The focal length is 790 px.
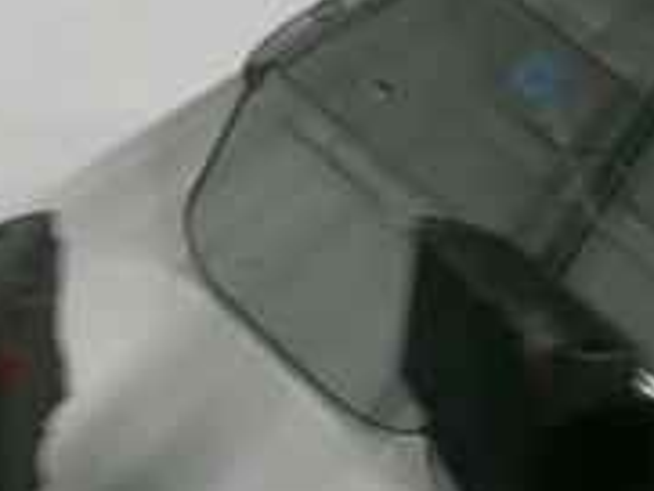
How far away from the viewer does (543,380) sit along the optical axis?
3.09 inches

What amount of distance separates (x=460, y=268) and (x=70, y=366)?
7.3 centimetres

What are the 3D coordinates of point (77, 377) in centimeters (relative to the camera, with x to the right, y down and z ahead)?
(-4.3, 2.3, 13.2)

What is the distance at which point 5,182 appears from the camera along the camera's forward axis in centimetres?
14.7

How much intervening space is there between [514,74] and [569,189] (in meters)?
0.04

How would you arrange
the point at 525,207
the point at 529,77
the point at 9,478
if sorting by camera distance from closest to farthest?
1. the point at 9,478
2. the point at 525,207
3. the point at 529,77

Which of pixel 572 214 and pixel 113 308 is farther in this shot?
pixel 572 214

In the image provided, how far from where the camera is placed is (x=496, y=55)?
0.25 meters

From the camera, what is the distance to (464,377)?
0.09 m

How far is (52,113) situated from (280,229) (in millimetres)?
56

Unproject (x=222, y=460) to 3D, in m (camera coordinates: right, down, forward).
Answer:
(-0.018, 0.038, 0.136)

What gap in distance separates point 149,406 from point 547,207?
12.8cm

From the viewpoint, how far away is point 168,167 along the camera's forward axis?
169 mm

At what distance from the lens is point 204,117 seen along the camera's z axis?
0.18m

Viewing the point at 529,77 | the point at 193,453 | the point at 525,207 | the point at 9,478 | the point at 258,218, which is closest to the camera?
the point at 9,478

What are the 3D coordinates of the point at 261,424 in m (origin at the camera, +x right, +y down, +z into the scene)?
(-0.012, 0.033, 0.144)

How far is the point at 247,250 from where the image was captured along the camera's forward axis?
0.540 ft

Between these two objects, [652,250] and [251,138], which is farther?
[652,250]

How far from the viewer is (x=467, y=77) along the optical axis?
240mm

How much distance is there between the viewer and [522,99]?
247 millimetres
